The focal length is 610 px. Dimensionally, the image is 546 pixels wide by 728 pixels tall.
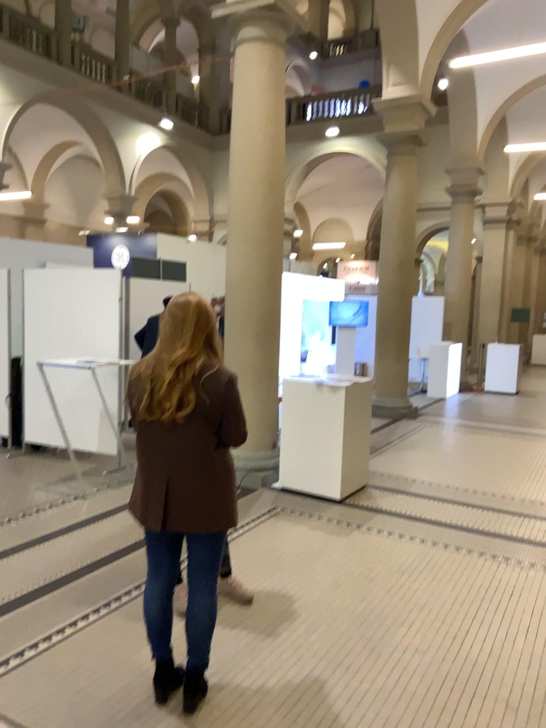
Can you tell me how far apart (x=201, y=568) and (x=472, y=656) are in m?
1.43

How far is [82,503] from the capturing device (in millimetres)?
4980

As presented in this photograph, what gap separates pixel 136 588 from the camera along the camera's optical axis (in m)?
3.44

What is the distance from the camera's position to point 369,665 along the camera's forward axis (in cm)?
277

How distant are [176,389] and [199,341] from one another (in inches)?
8.3

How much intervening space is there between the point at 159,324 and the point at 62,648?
162 cm

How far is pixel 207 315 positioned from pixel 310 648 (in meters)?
1.69

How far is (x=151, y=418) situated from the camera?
231 centimetres

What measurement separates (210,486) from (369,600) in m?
1.57

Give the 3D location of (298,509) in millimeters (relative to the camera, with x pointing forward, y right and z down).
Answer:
(4859, 196, 1178)

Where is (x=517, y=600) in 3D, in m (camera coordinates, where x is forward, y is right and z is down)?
(3.45, 1.38, 1.35)

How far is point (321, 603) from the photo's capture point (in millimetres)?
3344

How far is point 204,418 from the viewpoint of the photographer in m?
2.27

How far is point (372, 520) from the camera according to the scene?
4.64m

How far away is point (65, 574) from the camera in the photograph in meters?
3.56

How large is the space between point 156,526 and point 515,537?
3.03m

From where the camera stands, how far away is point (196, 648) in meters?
2.42

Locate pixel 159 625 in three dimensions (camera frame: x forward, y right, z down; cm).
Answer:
(244, -46, 106)
